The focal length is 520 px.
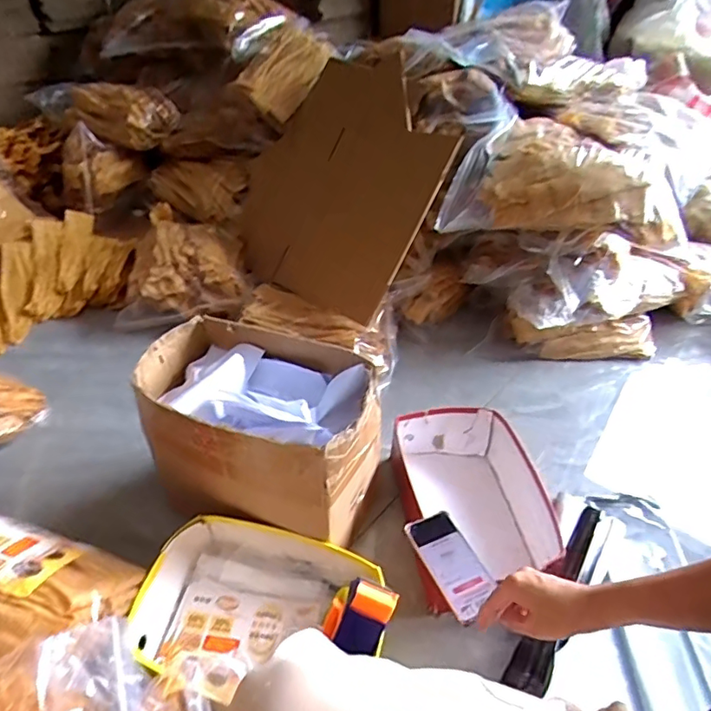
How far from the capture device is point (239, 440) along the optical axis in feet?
2.358

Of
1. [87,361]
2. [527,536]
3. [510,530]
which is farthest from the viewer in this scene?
[87,361]

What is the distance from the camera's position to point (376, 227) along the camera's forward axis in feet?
5.396

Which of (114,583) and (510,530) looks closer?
(114,583)

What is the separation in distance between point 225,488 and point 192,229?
888 mm

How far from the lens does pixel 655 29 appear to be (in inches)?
55.72

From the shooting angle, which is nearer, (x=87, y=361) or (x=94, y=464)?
(x=94, y=464)

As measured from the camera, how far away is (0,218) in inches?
58.37

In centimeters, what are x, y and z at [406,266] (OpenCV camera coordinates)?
(12.9, -22.7, 133.9)

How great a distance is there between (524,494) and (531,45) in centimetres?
109.7

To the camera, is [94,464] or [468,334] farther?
[468,334]

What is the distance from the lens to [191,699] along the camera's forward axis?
1.990 ft

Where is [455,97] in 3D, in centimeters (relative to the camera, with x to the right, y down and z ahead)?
(24.1, -62.0, 126.2)

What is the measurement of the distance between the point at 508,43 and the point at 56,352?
4.401ft

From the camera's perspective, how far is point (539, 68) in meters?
1.217

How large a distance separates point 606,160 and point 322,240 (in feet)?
2.993

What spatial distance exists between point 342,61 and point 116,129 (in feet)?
2.442

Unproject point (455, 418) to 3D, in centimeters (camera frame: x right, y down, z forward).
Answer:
(19.2, 12.0, 100.4)

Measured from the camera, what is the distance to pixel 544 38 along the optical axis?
51.80 inches

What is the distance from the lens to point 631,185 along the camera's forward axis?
109.0 centimetres

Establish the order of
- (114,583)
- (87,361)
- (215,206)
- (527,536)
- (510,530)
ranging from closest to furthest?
1. (114,583)
2. (527,536)
3. (510,530)
4. (87,361)
5. (215,206)

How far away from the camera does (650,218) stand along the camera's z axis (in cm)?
108.8

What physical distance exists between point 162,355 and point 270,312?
0.408m
